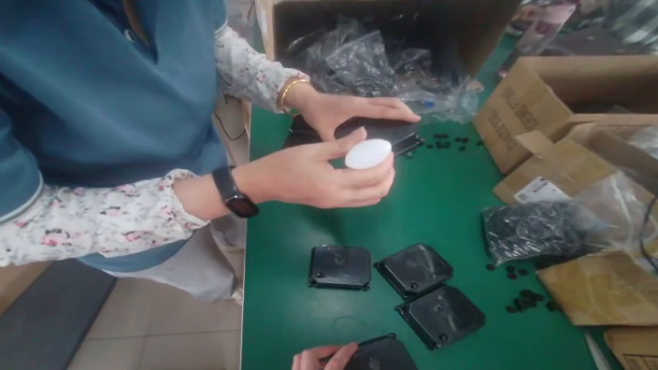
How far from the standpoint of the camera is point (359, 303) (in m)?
0.435

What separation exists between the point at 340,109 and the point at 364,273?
12.20 inches

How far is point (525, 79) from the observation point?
23.30 inches

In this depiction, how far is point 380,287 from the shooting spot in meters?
0.448

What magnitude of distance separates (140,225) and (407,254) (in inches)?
14.62

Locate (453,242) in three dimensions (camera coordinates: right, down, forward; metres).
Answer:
(0.216, 0.136, 0.524)

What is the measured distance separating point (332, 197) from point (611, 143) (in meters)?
0.505

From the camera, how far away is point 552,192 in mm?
500

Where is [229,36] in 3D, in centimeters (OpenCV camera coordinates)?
(-14.2, -27.6, 43.8)

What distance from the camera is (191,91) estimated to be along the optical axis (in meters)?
0.323

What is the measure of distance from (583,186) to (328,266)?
1.344 feet

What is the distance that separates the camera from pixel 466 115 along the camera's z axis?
78.6 cm

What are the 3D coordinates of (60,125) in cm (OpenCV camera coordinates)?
(-19.5, -5.7, 21.0)

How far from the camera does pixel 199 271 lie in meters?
0.653

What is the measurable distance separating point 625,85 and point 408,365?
82.6 cm

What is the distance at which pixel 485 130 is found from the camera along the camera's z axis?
71.2 cm

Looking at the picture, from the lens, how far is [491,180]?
638 millimetres

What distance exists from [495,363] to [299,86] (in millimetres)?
570
